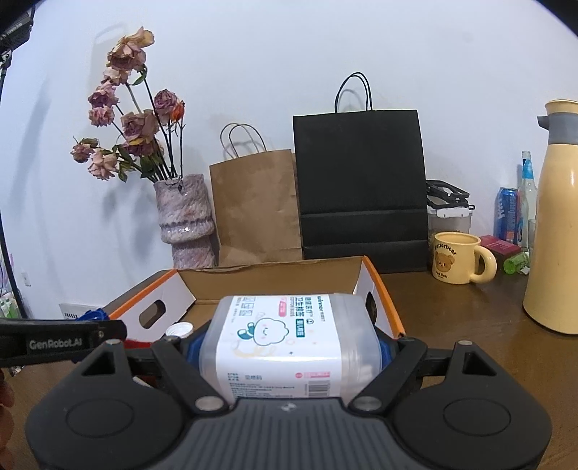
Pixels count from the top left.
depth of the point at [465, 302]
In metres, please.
0.357 m or so.
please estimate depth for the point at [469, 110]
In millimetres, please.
Maybe 474 mm.
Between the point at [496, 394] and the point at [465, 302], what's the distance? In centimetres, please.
Close to 38.4 cm.
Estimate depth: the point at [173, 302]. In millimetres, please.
It's about 403 mm away.
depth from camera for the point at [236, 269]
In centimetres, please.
It's about 43.6 cm away.
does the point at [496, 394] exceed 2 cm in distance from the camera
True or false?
True
